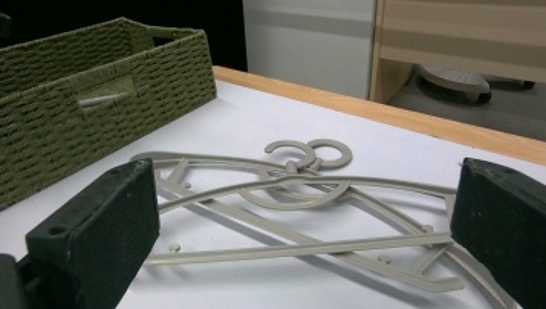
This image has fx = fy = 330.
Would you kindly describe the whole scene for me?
Some grey plastic hangers lie overlapping on a white tabletop with a wooden edge, and a green woven basket stands at the left. Two dark gripper jaws come in from the left and right sides. In the background there are pale furniture panels and part of a wheeled base on the floor.

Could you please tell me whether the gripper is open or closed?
The gripper is open, with its two dark jaws held wide apart.

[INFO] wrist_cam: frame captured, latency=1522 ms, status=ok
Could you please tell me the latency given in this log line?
1522 ms

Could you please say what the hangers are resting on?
The hangers are resting on the white tabletop, to the right of the green woven basket.

please estimate depth for the spot at (377, 8)
Measure in centimetres.
around 140.1 cm

So how much further back is the spot at (133, 78) than the spot at (221, 247), then? Measure in centimetres.
around 15.1 cm

